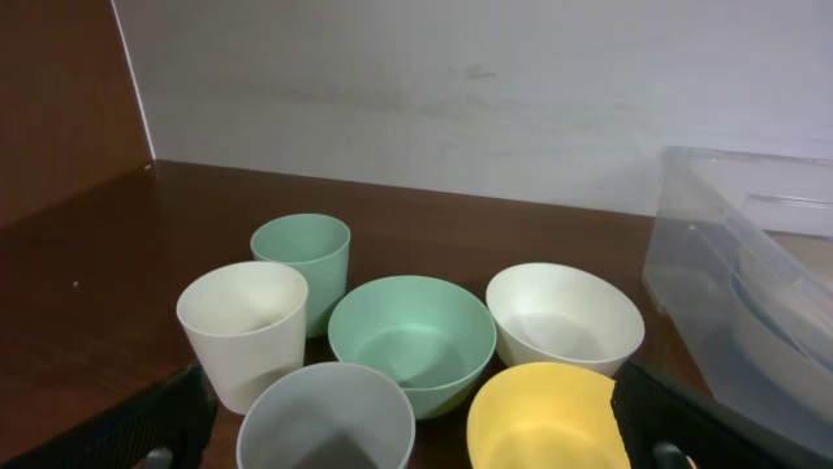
**At a constant speed, which of the green cup @ (411, 326) or the grey cup @ (331, 417) would the camera reach sooner if heading straight for it? Format: JSON**
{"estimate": "the grey cup"}

**If pixel size alone were used to judge real size, would that method underestimate or overestimate the green cup @ (411, 326) relative to the grey cup @ (331, 417)? Format: JSON**
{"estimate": "underestimate"}

